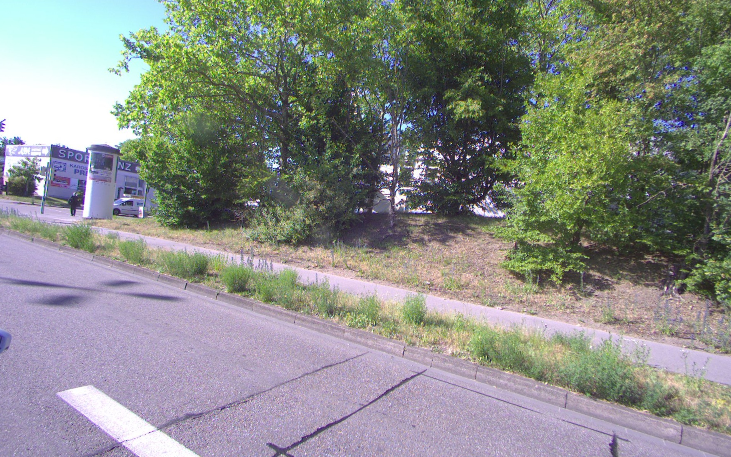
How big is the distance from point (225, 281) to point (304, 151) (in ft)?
35.9

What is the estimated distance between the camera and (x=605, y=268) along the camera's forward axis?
32.8ft

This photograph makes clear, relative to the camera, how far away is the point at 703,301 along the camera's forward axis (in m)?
8.31

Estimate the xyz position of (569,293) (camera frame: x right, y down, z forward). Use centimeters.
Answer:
(498, 154, 921)

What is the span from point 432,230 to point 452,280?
4158 millimetres

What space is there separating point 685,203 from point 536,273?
139 inches

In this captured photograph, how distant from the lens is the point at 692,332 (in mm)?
7272

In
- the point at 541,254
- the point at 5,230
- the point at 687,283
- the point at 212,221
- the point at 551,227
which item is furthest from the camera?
the point at 212,221

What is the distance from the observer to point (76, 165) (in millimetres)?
47848

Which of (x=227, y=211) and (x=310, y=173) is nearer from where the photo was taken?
(x=310, y=173)

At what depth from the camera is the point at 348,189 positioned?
15.3 meters

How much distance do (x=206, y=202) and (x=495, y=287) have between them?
14.4 meters

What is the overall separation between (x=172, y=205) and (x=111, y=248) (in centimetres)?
702

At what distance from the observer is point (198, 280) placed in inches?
310

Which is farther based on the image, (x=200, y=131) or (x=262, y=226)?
(x=200, y=131)

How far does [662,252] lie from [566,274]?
9.77 feet

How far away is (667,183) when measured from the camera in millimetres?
8147

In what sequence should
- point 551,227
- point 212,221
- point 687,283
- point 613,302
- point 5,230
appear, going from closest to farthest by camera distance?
point 687,283 → point 613,302 → point 551,227 → point 5,230 → point 212,221

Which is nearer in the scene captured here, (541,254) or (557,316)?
(557,316)

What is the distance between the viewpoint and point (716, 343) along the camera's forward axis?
6.69m

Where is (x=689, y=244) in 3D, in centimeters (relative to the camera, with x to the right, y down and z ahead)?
(756, 36, 880)

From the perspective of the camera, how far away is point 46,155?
151ft

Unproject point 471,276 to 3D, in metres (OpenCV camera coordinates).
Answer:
(2.95, 1.29, 10.53)
